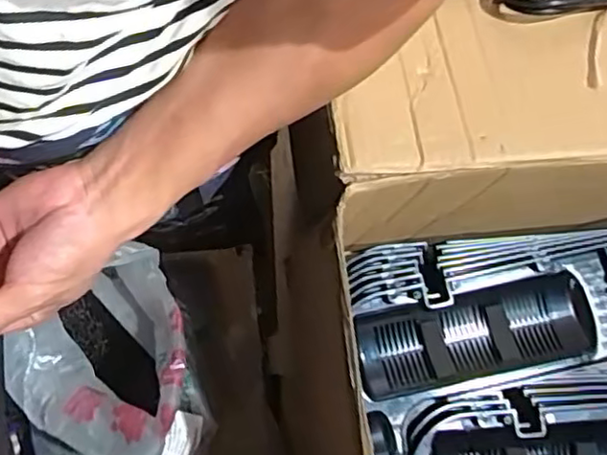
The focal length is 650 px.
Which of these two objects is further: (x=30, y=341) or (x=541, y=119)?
(x=30, y=341)

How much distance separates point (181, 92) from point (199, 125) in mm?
22

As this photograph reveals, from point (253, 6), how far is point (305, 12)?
0.103 ft

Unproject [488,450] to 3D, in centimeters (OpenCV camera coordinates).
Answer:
(18.0, 22.2, 69.6)

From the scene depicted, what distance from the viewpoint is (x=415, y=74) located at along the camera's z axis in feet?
1.767

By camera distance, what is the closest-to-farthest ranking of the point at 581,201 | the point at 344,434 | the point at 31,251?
the point at 31,251, the point at 344,434, the point at 581,201

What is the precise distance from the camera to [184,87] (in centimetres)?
36.6

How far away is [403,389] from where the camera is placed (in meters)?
0.686

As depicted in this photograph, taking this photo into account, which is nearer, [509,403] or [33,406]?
[33,406]

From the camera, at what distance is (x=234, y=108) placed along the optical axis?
366mm

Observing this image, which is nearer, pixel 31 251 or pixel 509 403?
pixel 31 251

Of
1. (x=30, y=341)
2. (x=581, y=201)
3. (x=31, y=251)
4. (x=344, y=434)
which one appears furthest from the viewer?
(x=581, y=201)

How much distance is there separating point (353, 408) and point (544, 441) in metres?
0.304

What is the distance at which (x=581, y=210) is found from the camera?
0.696 metres

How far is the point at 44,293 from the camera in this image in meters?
0.361

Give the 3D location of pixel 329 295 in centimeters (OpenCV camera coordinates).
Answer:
(1.8, 5.5, 54.0)

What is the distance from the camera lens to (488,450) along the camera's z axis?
2.283ft

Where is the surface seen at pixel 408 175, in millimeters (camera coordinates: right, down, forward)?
(78, -41, 511)

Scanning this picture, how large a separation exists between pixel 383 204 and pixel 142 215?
234 mm

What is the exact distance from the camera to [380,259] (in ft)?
2.432

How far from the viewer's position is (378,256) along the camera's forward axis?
0.745 meters

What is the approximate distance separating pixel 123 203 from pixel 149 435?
28.0 centimetres

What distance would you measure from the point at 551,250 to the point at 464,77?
27.7 centimetres
